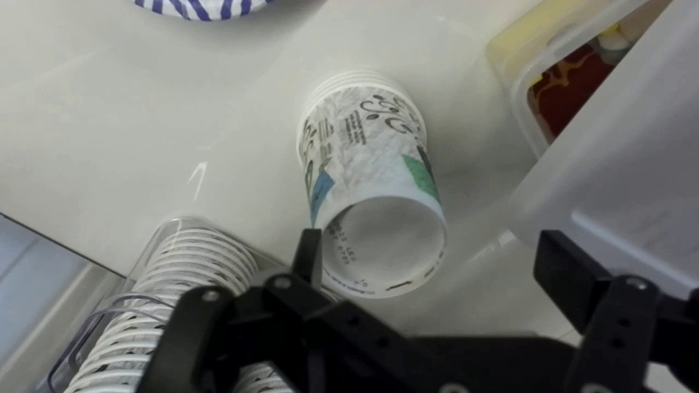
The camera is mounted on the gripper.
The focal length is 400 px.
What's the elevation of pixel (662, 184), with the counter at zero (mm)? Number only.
127
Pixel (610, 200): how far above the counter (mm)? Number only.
129
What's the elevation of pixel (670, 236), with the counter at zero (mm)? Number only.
127
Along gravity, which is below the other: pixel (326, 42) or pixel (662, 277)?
pixel (326, 42)
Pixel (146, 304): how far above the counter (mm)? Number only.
95
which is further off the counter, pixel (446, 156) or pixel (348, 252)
pixel (348, 252)
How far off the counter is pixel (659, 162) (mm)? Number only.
127
